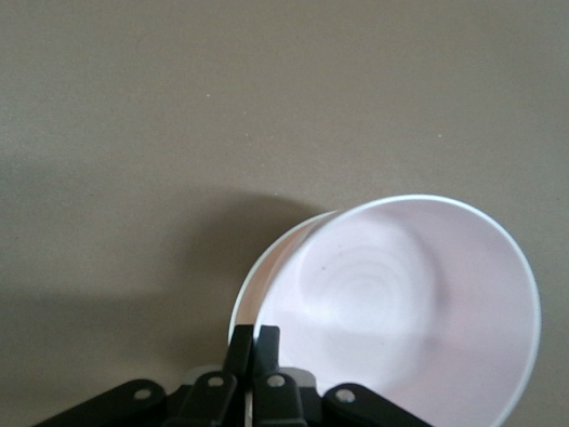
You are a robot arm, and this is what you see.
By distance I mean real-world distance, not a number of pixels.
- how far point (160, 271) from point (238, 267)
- About 0.039m, straight-line.
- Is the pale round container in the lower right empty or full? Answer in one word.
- Empty
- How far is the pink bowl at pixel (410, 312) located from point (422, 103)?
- They're about 0.121m apart.
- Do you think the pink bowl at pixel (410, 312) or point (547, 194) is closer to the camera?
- The pink bowl at pixel (410, 312).
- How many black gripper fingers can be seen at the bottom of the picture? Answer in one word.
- Two
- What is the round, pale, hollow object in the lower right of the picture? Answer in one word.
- Cup
